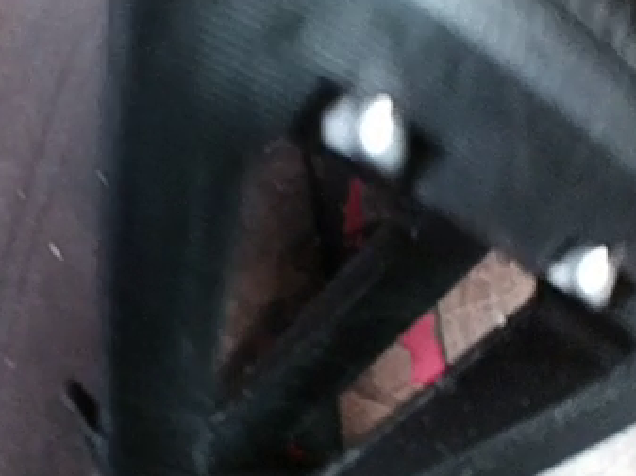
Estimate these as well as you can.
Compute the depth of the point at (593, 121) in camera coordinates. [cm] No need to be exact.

4 centimeters or so.

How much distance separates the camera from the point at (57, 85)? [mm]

Approximately 164 millimeters.

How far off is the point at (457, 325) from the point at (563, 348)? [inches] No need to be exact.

approx 3 inches

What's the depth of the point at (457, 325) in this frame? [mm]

129 millimeters.

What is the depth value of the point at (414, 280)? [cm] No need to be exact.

That's 9 centimeters.

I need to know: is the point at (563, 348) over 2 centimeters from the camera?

yes

